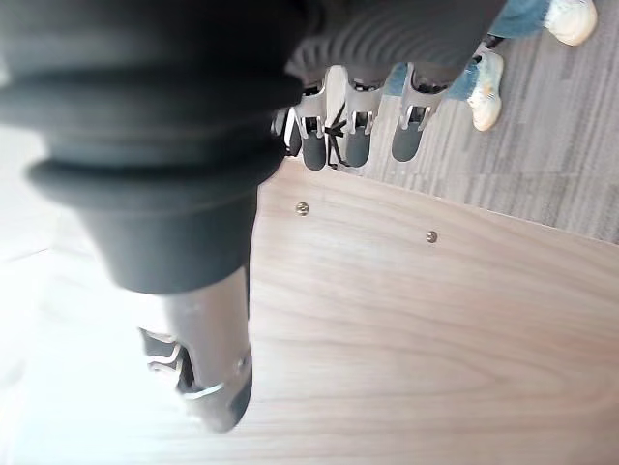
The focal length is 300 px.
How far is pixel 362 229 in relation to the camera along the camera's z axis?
26.2 centimetres

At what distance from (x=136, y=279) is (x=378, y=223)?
229 millimetres

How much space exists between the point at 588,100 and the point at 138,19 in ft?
3.709

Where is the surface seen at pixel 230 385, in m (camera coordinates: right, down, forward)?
(-0.019, 0.040, 0.089)

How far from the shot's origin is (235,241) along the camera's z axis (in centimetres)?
6.5

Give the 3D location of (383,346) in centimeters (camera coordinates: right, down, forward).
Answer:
(7.7, 8.6, 26.8)

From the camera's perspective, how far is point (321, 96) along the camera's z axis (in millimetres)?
149

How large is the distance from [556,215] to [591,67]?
1.280ft

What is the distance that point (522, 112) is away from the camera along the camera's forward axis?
94.8 cm

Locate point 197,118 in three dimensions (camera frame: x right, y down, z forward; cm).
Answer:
(-1.5, -2.0, 4.8)

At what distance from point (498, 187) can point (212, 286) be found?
3.843ft

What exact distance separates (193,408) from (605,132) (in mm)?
1078

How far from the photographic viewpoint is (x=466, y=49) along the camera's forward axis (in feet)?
0.268

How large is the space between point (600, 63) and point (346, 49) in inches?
43.81

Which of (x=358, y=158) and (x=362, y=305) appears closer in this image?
(x=358, y=158)

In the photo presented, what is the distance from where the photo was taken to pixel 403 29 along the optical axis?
6.7 cm

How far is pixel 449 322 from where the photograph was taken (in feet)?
0.895

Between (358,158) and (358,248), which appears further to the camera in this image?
(358,248)

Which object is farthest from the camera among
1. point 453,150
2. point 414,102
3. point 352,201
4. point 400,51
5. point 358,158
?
point 453,150

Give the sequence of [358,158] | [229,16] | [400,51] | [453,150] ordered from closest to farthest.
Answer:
[229,16] → [400,51] → [358,158] → [453,150]

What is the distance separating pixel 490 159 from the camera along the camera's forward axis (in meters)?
1.040

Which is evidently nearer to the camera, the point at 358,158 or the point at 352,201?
the point at 358,158

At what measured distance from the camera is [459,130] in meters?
1.188
